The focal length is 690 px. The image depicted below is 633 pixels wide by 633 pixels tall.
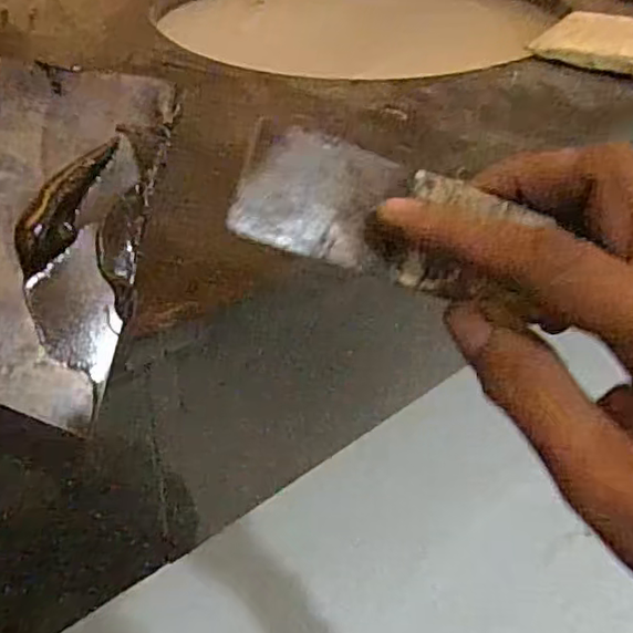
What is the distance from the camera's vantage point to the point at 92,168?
8.08 inches

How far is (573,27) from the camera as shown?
1.872ft

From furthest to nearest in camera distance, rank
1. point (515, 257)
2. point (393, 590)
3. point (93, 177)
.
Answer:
point (393, 590)
point (93, 177)
point (515, 257)

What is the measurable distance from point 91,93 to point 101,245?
1.95 inches

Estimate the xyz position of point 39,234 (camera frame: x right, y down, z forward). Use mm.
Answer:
(-80, -24, 195)

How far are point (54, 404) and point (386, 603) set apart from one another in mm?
916

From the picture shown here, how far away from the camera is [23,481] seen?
0.317 metres

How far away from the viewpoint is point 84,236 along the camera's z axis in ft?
0.658

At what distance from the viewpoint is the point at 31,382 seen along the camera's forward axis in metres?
0.191

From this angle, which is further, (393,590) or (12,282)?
(393,590)

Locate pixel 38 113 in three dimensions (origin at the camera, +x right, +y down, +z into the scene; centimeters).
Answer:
(-8.5, -6.2, 20.5)

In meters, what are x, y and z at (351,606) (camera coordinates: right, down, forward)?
(0.049, 0.418, 1.027)

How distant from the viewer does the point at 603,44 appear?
541 millimetres

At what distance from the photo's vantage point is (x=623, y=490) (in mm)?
186

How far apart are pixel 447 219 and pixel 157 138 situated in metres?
0.093

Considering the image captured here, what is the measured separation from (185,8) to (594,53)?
1.229ft

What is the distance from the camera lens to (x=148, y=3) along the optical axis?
0.632 meters

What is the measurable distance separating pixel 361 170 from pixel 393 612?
3.022ft

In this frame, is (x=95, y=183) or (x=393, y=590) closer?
(x=95, y=183)

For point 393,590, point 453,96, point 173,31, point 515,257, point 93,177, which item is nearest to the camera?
point 515,257

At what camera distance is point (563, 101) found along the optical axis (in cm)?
48.7

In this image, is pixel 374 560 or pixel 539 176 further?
pixel 374 560

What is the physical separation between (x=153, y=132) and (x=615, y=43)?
45.9 centimetres
